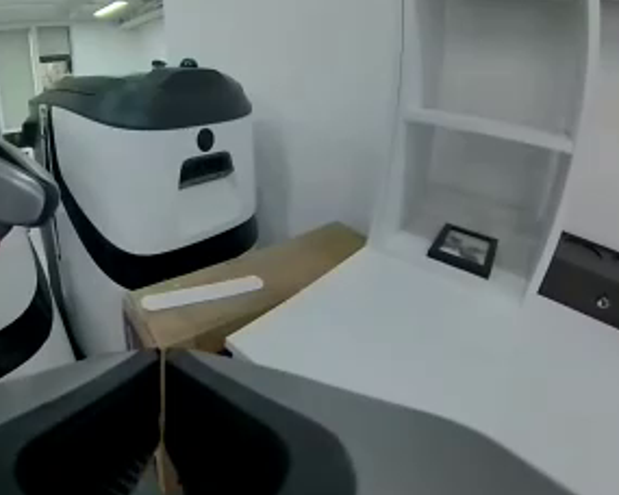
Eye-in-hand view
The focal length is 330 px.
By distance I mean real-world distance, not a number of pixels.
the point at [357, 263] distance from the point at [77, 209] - 61 centimeters
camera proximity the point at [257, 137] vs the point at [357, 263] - the point at [357, 263]
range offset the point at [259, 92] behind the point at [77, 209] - 37 centimeters
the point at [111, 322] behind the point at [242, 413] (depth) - 63 centimeters
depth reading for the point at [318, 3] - 75 centimeters
